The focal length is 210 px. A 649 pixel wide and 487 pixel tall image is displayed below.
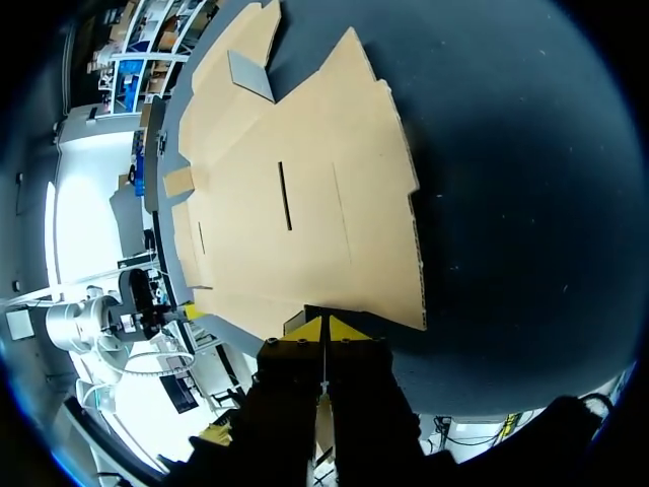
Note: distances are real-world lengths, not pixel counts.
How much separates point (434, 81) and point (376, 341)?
0.113m

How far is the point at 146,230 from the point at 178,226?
1.295 metres

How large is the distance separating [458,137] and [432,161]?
0.62 inches

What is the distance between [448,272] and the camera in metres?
0.076

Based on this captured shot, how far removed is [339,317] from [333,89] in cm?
12.4

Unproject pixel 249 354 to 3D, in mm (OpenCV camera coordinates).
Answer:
(-92, 133, 221)

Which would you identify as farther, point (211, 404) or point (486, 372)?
point (211, 404)

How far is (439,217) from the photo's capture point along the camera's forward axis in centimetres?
7.5

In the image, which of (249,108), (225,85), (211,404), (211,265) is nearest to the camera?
(249,108)

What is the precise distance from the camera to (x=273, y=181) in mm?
134

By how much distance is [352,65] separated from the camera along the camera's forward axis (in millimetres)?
72

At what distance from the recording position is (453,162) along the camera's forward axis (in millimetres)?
67

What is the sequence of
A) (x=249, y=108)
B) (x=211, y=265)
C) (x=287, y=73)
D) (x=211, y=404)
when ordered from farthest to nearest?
(x=211, y=404) > (x=211, y=265) > (x=249, y=108) > (x=287, y=73)

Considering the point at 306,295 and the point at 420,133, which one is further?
the point at 306,295

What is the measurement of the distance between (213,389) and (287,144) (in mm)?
3924

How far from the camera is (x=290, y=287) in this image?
139 millimetres

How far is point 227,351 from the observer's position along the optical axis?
9.023 ft

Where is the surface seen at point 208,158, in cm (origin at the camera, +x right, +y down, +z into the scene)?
(-13.7, -9.8, 20.6)

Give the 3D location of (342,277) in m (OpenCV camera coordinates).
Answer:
(0.008, 0.017, 0.107)

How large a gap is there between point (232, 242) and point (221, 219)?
0.105 feet

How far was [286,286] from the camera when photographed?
142mm

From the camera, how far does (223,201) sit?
0.191m

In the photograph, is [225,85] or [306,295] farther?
[225,85]
